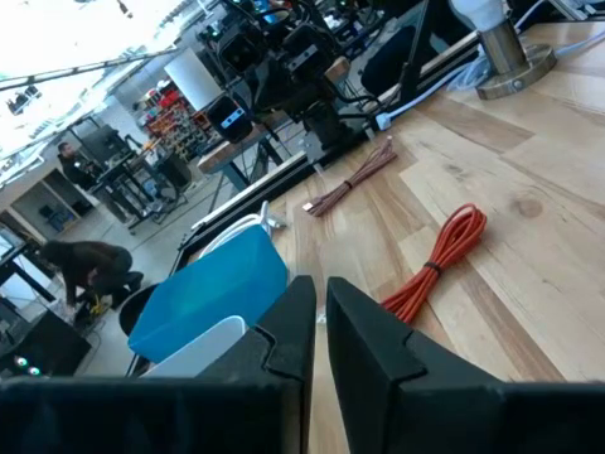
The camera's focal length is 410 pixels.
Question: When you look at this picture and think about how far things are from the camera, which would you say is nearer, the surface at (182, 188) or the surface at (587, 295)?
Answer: surface at (587, 295)

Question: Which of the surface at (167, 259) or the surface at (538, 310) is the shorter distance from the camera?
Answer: surface at (538, 310)

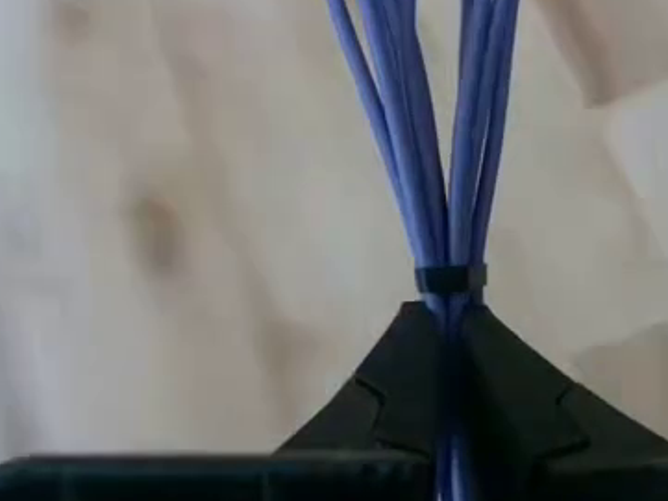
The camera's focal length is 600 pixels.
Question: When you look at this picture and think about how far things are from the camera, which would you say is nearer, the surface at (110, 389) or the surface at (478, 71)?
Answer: surface at (478, 71)

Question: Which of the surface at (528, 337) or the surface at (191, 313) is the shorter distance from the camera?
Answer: surface at (528, 337)

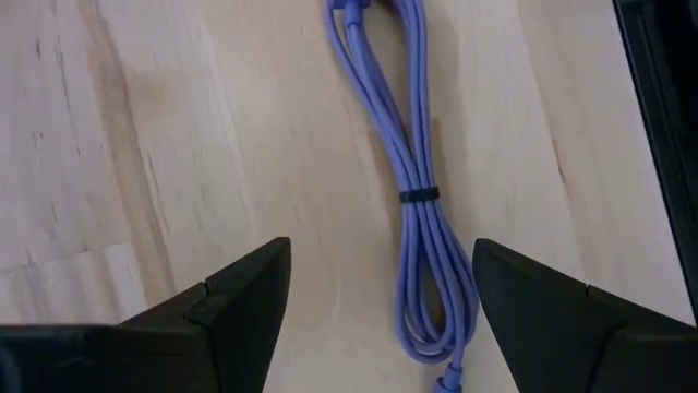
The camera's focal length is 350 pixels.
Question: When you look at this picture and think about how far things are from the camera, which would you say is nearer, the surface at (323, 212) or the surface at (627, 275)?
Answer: surface at (323, 212)

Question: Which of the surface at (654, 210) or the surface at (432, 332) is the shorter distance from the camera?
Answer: surface at (432, 332)

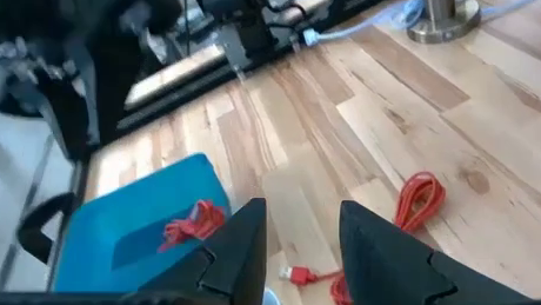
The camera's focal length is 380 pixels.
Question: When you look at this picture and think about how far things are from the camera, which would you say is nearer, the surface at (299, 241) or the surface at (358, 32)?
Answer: surface at (299, 241)

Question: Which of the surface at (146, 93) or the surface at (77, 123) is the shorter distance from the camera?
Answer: surface at (77, 123)

